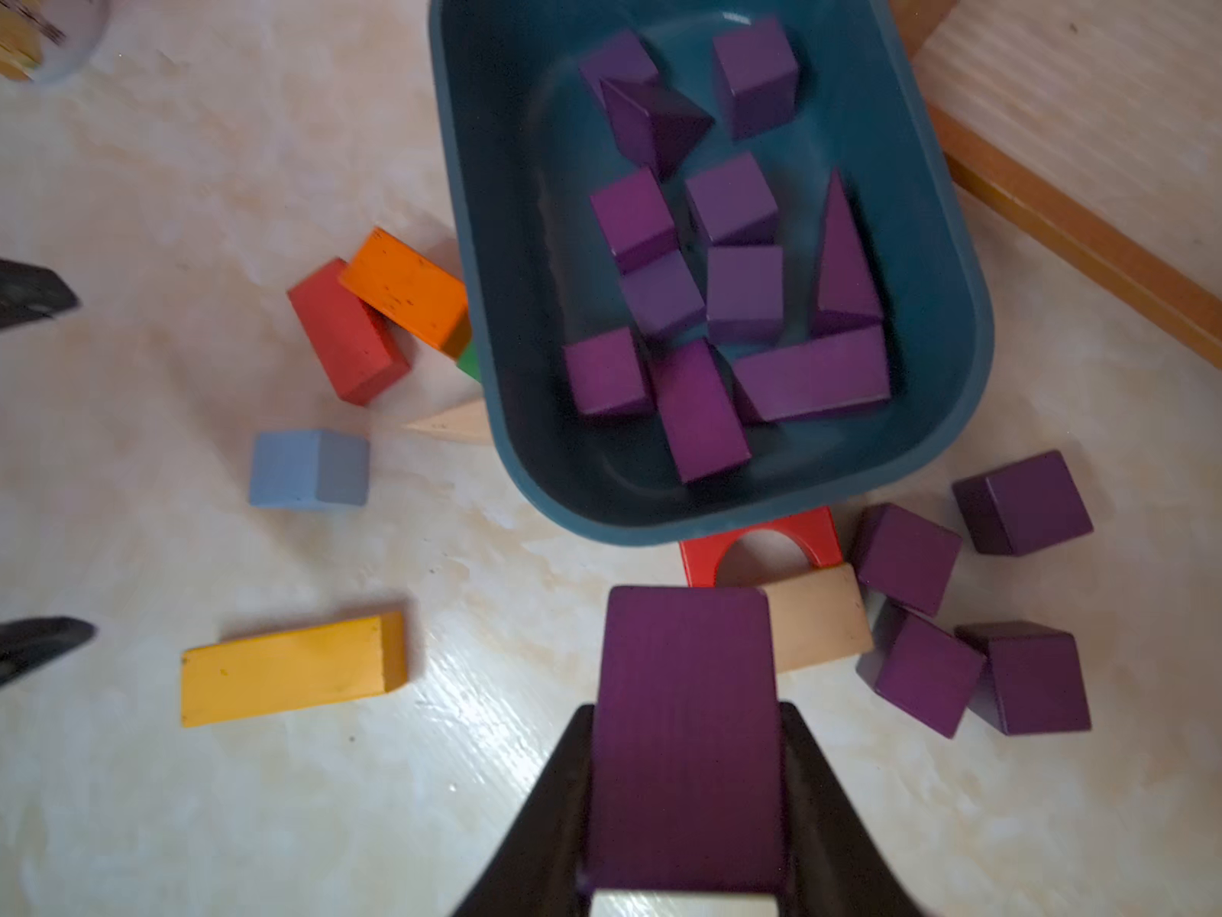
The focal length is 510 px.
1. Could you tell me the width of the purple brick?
approximately 3.0 cm
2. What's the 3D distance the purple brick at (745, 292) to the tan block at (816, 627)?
approximately 12.1 cm
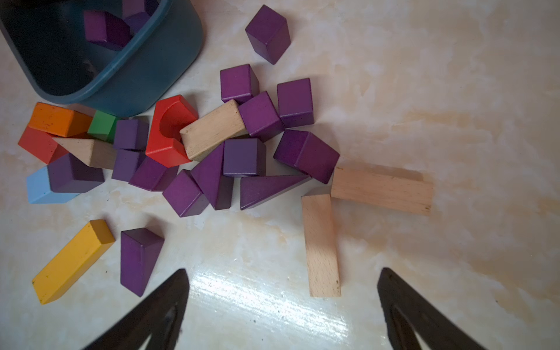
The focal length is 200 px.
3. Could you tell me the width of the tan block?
approximately 3.0 cm
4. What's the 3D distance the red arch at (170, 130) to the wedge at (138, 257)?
approximately 11.7 cm
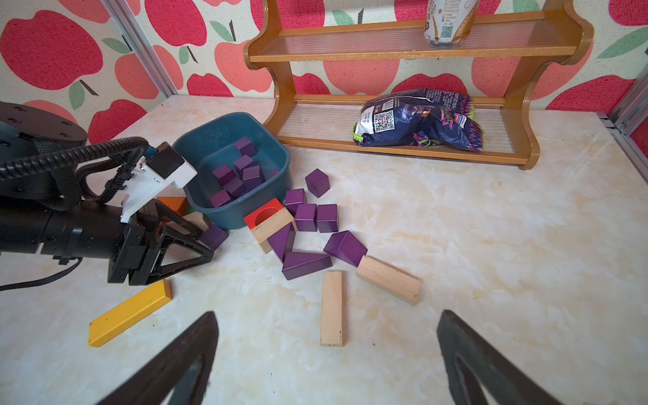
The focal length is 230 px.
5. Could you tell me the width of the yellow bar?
approximately 3.3 cm
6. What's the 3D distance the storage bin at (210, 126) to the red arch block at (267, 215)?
approximately 24.4 cm
